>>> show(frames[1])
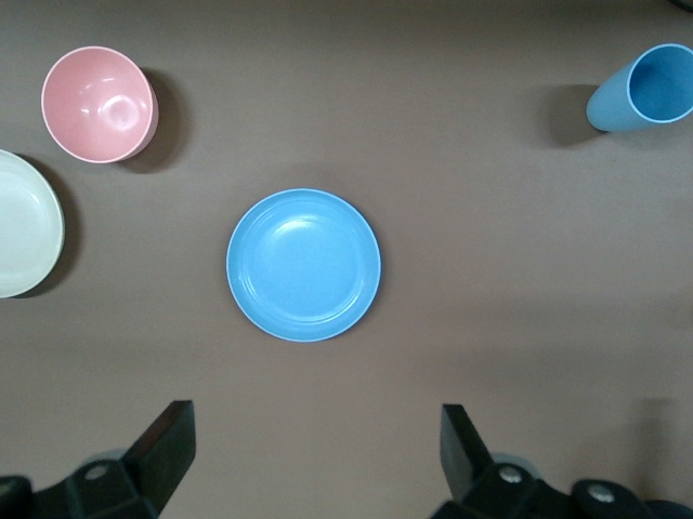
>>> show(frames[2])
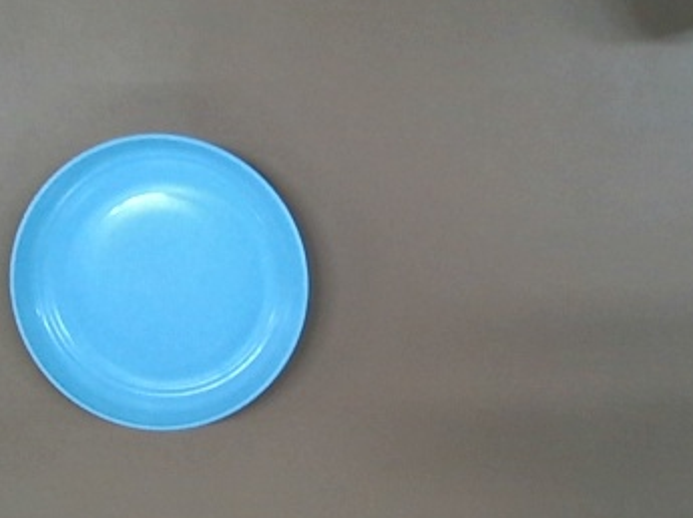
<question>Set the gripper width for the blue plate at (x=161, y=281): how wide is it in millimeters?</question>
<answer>201 mm</answer>
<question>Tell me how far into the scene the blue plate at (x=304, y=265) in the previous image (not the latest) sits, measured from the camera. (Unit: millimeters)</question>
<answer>557 mm</answer>
